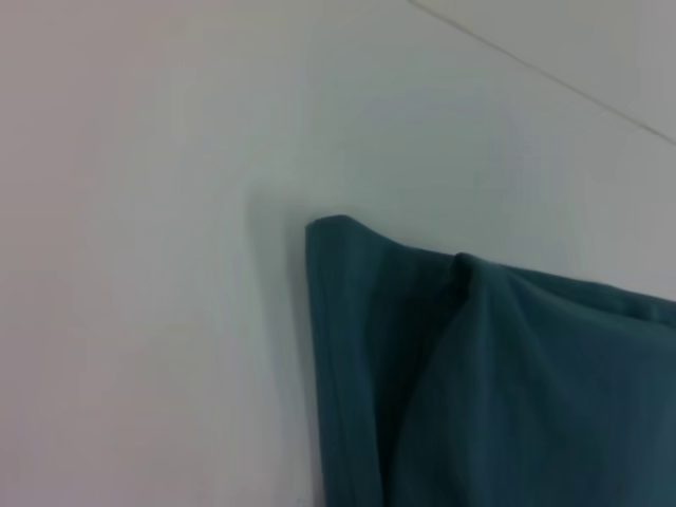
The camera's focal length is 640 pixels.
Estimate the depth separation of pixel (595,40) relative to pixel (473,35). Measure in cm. 5.8 centimetres
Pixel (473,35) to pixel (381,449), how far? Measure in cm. 21.6 centimetres
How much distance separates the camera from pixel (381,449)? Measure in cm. 21.4 centimetres
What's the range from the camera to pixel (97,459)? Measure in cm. 17.3 centimetres
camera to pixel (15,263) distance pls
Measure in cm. 18.0 centimetres
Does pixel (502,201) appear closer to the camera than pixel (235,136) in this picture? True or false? false
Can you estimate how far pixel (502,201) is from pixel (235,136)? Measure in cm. 12.9 centimetres
